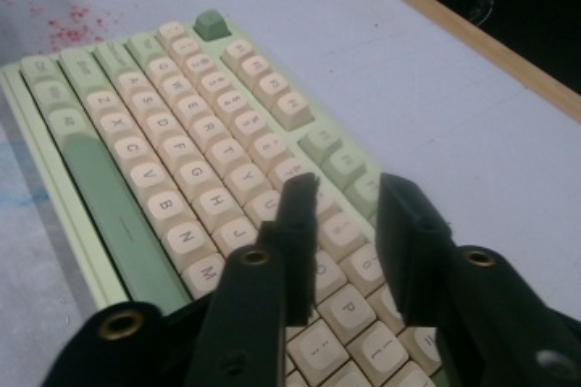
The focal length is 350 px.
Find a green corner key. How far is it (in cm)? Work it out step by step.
Position in the image: (212, 24)
Endpoints: (198, 33), (223, 19)
Apparent span = √((223 − 198)² + (33 − 19)²) = 29 px
Physical span ≈ 1.9 cm
Distance = focal length × physical span / apparent span = 350 × 1.9 / 29 = 22.9 cm
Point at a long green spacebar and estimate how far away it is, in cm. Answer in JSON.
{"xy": [110, 218], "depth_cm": 14.4}
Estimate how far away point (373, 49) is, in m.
0.322
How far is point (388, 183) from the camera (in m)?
0.098
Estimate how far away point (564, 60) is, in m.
1.383
